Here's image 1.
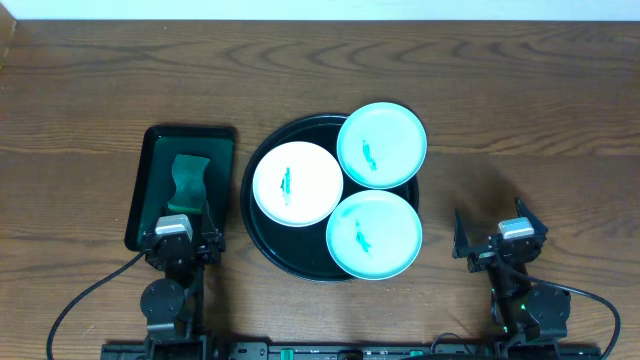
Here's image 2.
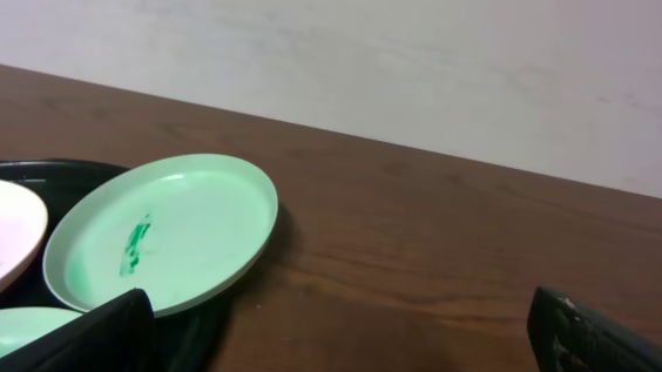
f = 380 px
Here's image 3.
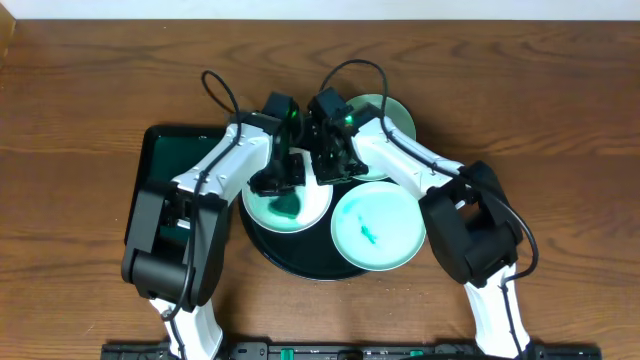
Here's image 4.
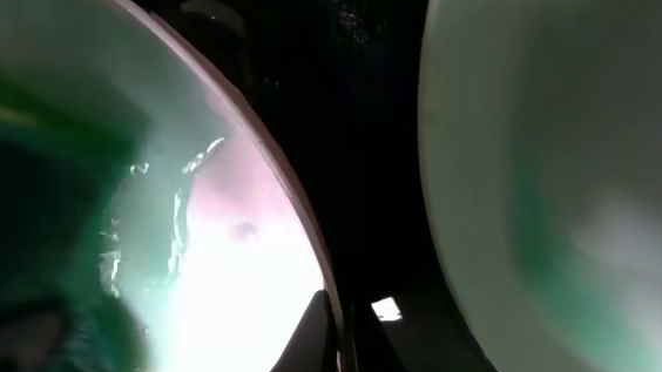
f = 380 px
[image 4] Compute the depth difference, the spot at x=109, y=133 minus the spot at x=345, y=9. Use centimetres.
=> 2.3 centimetres
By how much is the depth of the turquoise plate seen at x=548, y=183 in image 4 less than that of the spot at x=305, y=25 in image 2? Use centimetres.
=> 46.5 centimetres
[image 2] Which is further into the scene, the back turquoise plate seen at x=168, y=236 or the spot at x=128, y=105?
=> The spot at x=128, y=105
